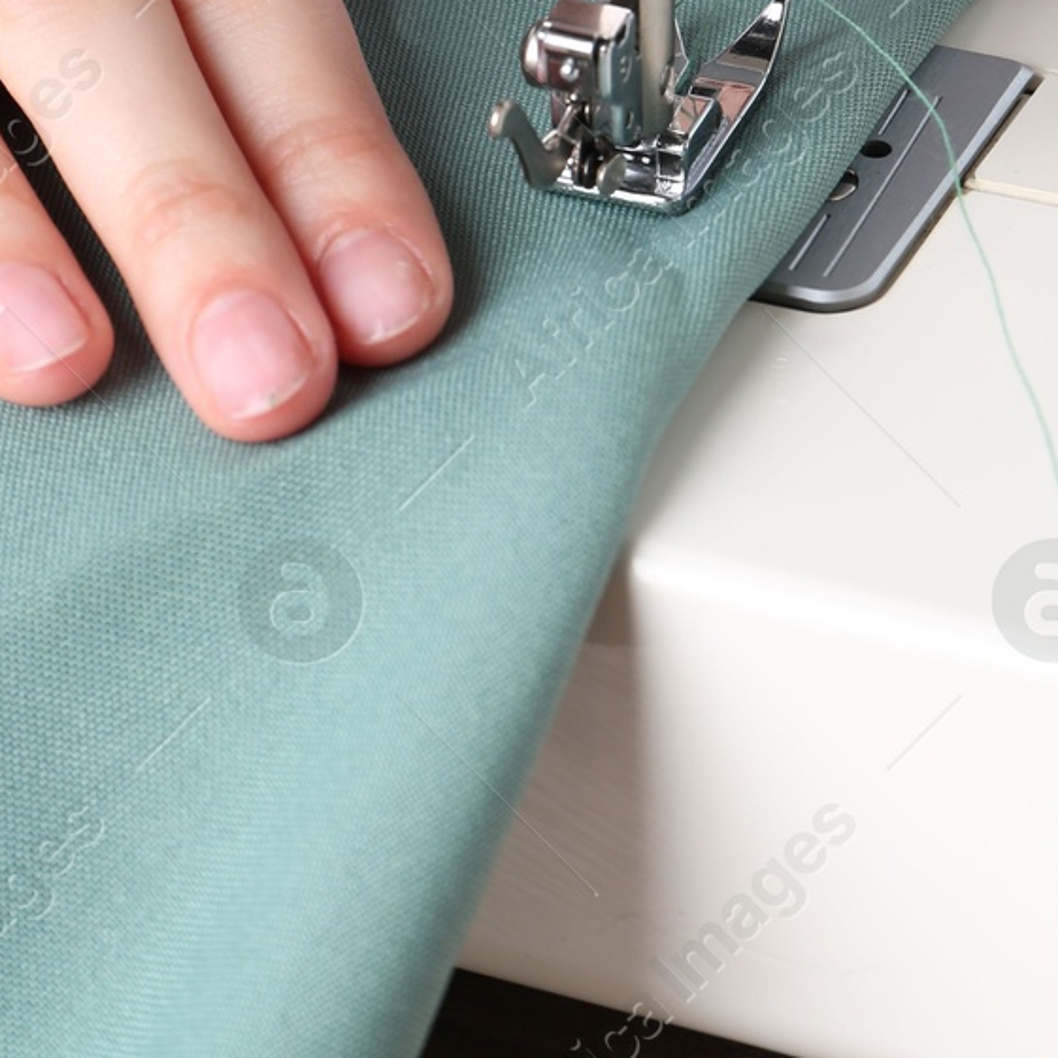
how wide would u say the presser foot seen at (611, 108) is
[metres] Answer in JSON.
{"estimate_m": 0.020}
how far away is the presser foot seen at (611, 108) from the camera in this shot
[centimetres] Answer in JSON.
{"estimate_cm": 36.4}
